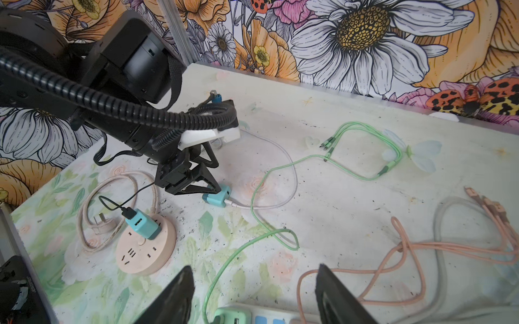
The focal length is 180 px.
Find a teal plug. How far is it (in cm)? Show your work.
Position in the image: (139, 220)
Opposite edges: (122, 207), (156, 235)
Size in the image = sqrt((156 - 122)**2 + (235 - 207)**2) = 44 px
Real size ~ 7.2 cm
Distance = focal length * real size / size in the image = 180 * 7.2 / 44 = 29.5 cm
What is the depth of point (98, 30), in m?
0.528
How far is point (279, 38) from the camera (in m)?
0.515
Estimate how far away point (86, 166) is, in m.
0.517
